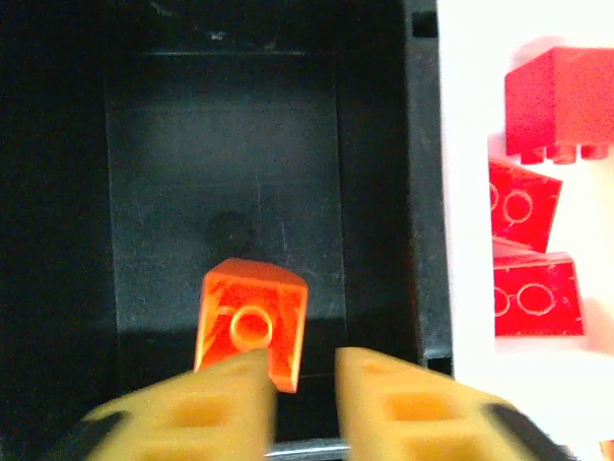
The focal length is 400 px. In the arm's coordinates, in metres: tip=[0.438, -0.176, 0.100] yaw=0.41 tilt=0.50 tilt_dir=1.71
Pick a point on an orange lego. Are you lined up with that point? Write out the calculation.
Orange lego: at (251, 323)
Going straight down, the gripper lands at: (292, 330)
Gap right in the picture ≈ -0.013 m
Gap up in the picture ≈ 0.003 m
Picture right, in the arm's axes = (cos(yaw), sin(yaw)) = (cos(0.41), sin(0.41)) = (0.917, 0.399)
Picture up, in the arm's axes = (-sin(yaw), cos(yaw)) = (-0.399, 0.917)
Move = gap right × picture right + gap up × picture up = -0.013 × (0.917, 0.399) + 0.003 × (-0.399, 0.917) = (-0.013, -0.002) m
Goal = tip + move = (0.438, -0.176) + (-0.013, -0.002) = (0.425, -0.178) m
Distance to move = √((-0.013)² + (-0.002)²) = 0.013 m
Lined up (within 0.02 m)? 0.013 < 0.02, so yes
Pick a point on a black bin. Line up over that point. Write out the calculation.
Black bin: at (225, 139)
Going straight down, the gripper lands at: (292, 330)
Gap right in the picture ≈ -0.022 m
Gap up in the picture ≈ 0.072 m
Picture right, in the arm's axes = (cos(yaw), sin(yaw)) = (cos(0.41), sin(0.41)) = (0.917, 0.399)
Picture up, in the arm's axes = (-sin(yaw), cos(yaw)) = (-0.399, 0.917)
Move = gap right × picture right + gap up × picture up = -0.022 × (0.917, 0.399) + 0.072 × (-0.399, 0.917) = (-0.049, 0.057) m
Goal = tip + move = (0.438, -0.176) + (-0.049, 0.057) = (0.389, -0.119) m
Distance to move = √((-0.049)² + 0.057²) = 0.075 m
Lined up to begin with (within 0.02 m)? 0.075 ≥ 0.02, so no
